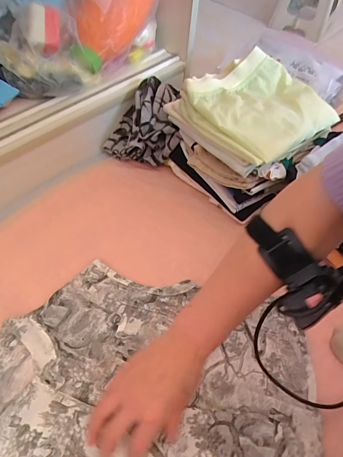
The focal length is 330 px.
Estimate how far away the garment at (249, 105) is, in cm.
53.4
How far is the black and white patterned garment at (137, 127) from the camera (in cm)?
63.5
